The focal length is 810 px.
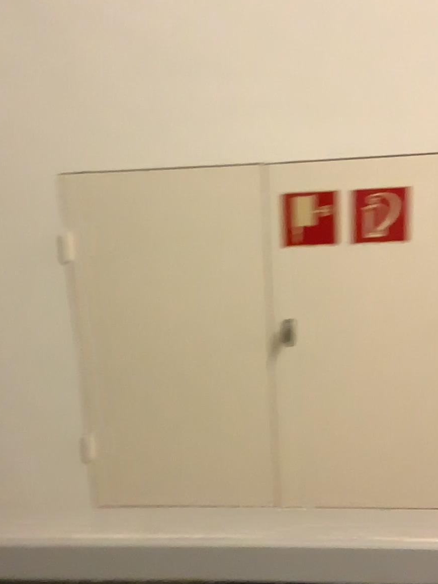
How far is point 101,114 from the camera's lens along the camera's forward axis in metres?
2.05

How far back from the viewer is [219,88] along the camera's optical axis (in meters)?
2.02

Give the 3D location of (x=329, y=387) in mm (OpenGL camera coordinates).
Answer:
(300, -260, -2216)

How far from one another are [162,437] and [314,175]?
837mm

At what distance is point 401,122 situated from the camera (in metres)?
2.02

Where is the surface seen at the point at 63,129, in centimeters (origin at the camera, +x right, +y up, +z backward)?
(-40, 41, -206)

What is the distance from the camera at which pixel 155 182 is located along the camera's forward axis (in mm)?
2091

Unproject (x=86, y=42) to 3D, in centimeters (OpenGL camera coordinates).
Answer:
(-33, 62, -200)

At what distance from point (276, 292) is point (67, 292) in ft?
1.84

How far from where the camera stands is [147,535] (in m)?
2.36

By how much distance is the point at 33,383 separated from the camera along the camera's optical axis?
2.25m

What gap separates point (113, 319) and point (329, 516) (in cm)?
84

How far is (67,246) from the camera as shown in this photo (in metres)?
2.14

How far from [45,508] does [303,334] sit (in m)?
0.92

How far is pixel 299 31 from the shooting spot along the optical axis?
1.97 m

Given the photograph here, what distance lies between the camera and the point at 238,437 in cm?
227

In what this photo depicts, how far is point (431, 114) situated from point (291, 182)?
0.38 meters
